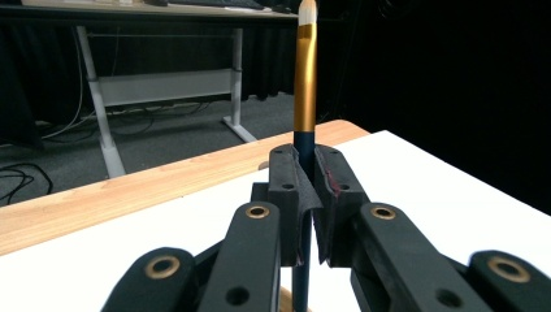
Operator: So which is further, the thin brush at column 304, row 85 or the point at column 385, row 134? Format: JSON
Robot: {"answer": "point at column 385, row 134"}
